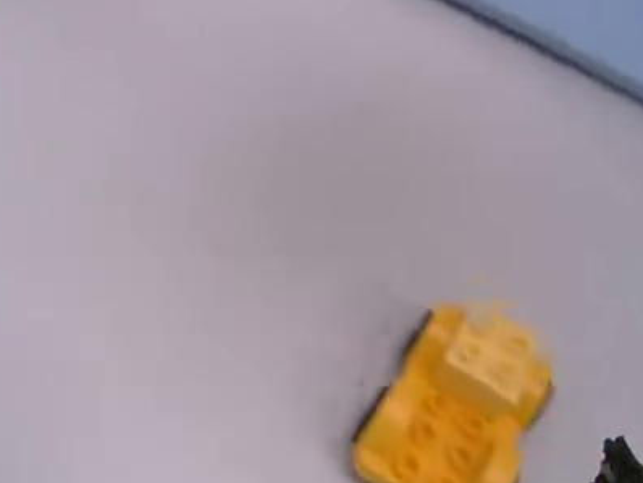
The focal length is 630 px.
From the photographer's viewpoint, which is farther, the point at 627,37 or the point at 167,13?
the point at 627,37

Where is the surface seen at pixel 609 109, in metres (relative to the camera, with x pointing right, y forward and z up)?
(0.213, 0.486, 0.098)

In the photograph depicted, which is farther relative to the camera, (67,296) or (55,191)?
(55,191)

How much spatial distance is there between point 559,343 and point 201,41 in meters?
0.291

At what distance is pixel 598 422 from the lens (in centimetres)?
29.5

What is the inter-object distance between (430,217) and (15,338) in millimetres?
223

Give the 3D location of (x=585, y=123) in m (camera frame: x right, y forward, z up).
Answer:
(0.186, 0.463, 0.083)

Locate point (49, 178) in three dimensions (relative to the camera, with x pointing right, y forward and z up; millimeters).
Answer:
(-139, 313, 32)

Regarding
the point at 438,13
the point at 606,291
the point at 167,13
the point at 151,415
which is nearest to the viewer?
the point at 151,415

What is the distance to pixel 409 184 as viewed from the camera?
1.224ft

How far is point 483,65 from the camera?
484mm

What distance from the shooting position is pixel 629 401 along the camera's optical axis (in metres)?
0.308

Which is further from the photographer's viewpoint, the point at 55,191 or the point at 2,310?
the point at 55,191

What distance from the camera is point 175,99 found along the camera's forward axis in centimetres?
37.6

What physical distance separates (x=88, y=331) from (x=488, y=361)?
16.6 centimetres

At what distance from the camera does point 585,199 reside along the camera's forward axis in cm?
40.4

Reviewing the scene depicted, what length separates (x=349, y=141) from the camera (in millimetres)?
387

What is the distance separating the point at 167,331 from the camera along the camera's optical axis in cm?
27.1

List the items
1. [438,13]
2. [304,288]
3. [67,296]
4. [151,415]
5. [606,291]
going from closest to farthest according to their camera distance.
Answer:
[151,415] < [67,296] < [304,288] < [606,291] < [438,13]

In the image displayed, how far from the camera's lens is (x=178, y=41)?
417 mm

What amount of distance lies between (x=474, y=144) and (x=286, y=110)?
12.3 centimetres

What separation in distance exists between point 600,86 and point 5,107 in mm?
426

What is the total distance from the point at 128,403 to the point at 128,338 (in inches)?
1.19
